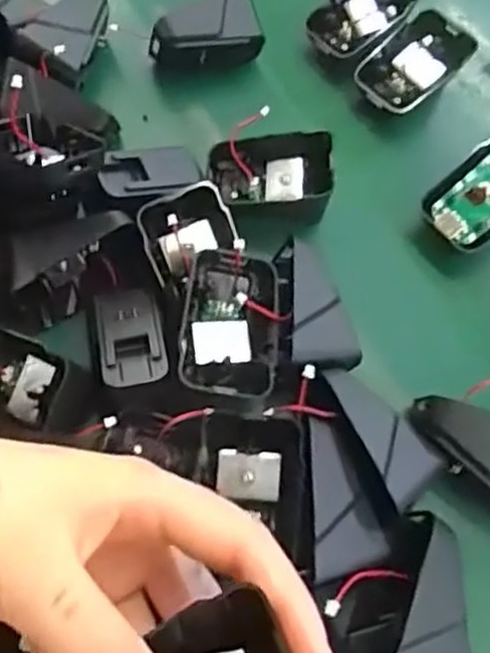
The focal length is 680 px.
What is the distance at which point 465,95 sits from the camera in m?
0.439

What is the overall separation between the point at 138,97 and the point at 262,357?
19.3cm

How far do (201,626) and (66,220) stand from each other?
0.656ft

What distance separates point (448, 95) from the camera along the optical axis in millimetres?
441

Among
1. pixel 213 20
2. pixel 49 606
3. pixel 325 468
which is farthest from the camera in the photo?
pixel 213 20

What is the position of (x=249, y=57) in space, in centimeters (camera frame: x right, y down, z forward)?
(0.2, -17.2, 41.3)

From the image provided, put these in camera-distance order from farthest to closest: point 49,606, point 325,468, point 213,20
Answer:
point 213,20
point 325,468
point 49,606

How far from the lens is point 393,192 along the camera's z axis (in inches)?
16.16

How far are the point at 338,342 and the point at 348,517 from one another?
0.076 metres

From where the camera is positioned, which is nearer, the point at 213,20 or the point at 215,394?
the point at 215,394

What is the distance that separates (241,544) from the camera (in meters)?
0.210

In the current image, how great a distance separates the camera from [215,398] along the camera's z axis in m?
0.303

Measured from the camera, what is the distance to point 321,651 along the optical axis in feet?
0.651

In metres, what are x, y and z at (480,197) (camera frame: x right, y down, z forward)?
(0.129, -0.074, 0.377)

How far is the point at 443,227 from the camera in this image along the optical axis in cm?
37.8

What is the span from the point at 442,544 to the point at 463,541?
0.042 m

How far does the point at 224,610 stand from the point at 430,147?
12.48 inches

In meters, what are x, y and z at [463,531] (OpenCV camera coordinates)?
(0.096, 0.089, 0.326)

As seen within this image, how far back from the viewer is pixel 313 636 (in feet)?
0.656

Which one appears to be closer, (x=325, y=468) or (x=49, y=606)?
(x=49, y=606)

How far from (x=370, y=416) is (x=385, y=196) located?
16.1 cm

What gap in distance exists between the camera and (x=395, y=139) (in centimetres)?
42.6
